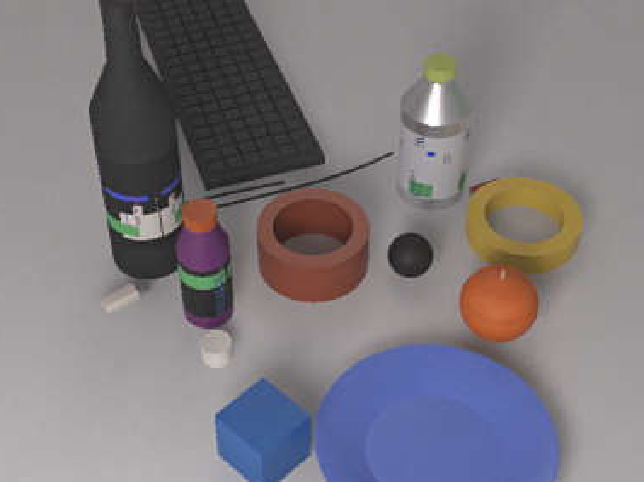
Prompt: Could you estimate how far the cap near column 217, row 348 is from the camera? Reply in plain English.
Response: 109cm.

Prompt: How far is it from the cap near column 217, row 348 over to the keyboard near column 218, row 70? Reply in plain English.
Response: approx 41cm

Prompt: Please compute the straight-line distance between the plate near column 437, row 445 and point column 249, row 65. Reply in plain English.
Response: I'd say 53cm.

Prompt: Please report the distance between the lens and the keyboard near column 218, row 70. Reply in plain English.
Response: Its depth is about 137cm.

